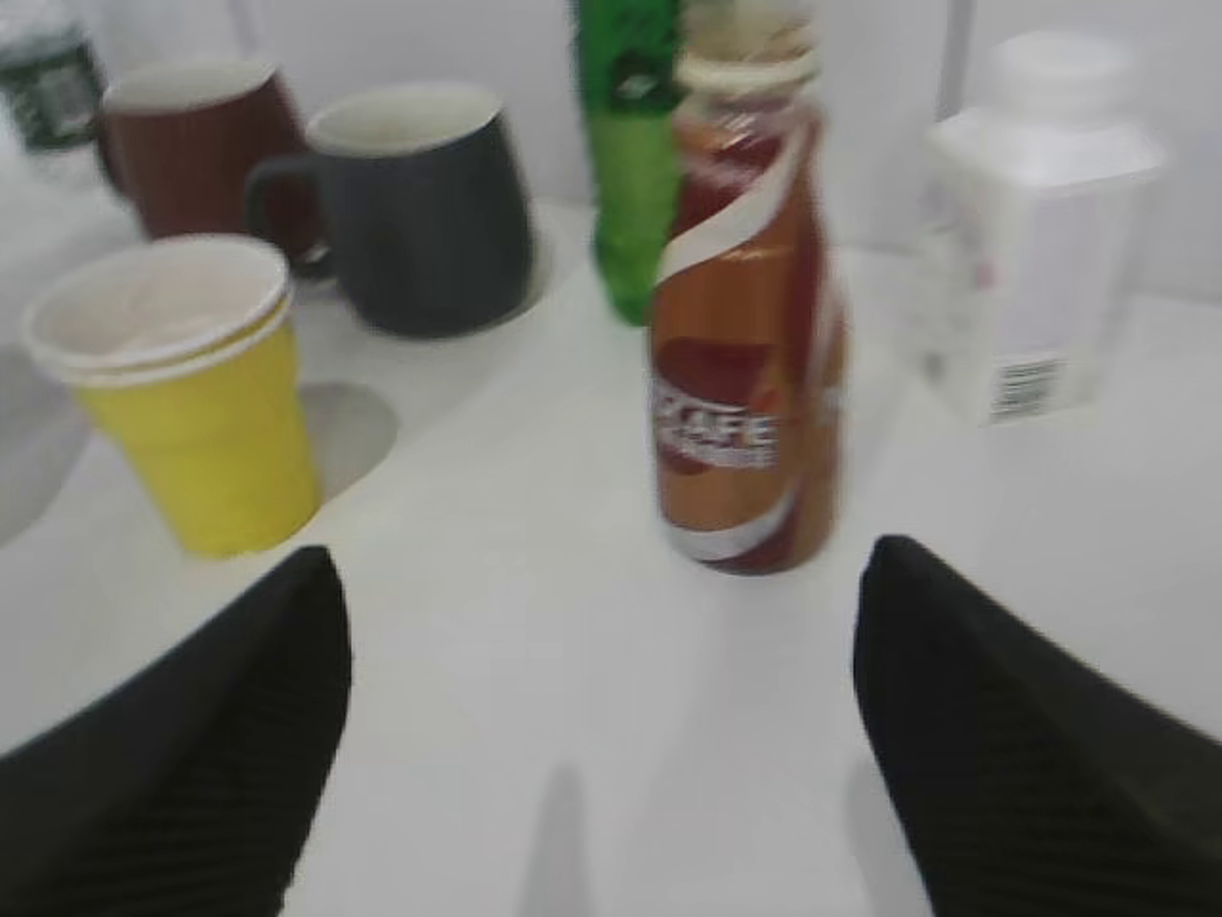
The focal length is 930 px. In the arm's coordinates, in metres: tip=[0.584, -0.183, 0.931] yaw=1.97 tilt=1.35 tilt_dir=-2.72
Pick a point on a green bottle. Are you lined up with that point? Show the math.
Green bottle: at (625, 37)
Spot straight below the gripper: below the picture
Gap right in the picture ≈ 0.012 m
Gap up in the picture ≈ 0.223 m
Picture right, in the arm's axes = (cos(yaw), sin(yaw)) = (cos(1.97), sin(1.97)) = (-0.389, 0.921)
Picture up, in the arm's axes = (-sin(yaw), cos(yaw)) = (-0.921, -0.389)
Move = gap right × picture right + gap up × picture up = 0.012 × (-0.389, 0.921) + 0.223 × (-0.921, -0.389) = (-0.210, -0.076) m
Goal = tip + move = (0.584, -0.183) + (-0.210, -0.076) = (0.374, -0.259) m
Distance to move = √((-0.210)² + (-0.076)²) = 0.223 m
Lined up (within 0.02 m)? 0.223 ≥ 0.02, so no
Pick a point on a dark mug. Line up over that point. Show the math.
Dark mug: at (426, 220)
Spot straight below the gripper: below the picture
Gap right in the picture ≈ -0.066 m
Gap up in the picture ≈ 0.235 m
Picture right, in the arm's axes = (cos(yaw), sin(yaw)) = (cos(1.97), sin(1.97)) = (-0.389, 0.921)
Picture up, in the arm's axes = (-sin(yaw), cos(yaw)) = (-0.921, -0.389)
Move = gap right × picture right + gap up × picture up = -0.066 × (-0.389, 0.921) + 0.235 × (-0.921, -0.389) = (-0.191, -0.152) m
Goal = tip + move = (0.584, -0.183) + (-0.191, -0.152) = (0.393, -0.335) m
Distance to move = √((-0.191)² + (-0.152)²) = 0.244 m
Already lined up (within 0.02 m)? 0.244 ≥ 0.02, so no
